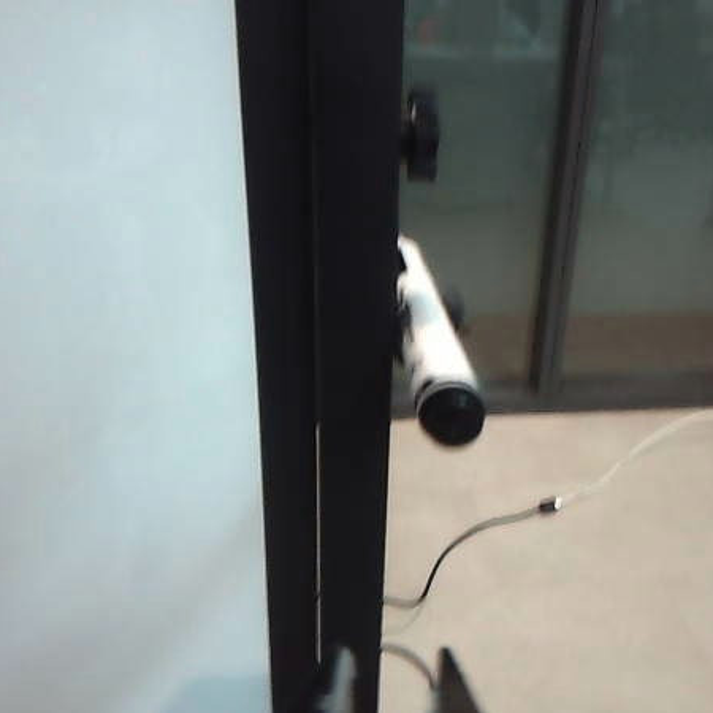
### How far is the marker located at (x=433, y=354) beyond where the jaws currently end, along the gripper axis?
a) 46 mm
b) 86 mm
b)

